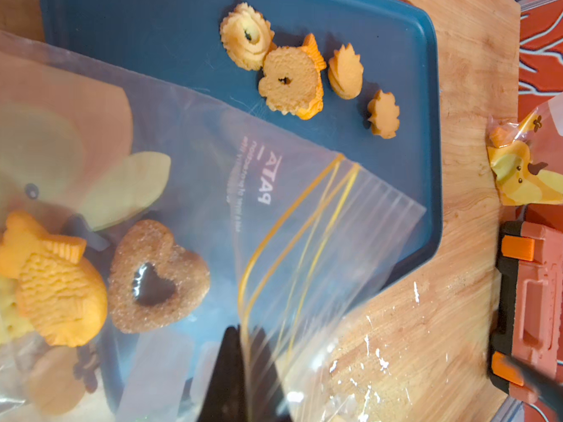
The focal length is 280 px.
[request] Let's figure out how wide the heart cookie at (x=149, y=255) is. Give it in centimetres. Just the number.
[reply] 5.2
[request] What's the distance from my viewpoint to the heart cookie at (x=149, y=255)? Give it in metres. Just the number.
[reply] 0.157
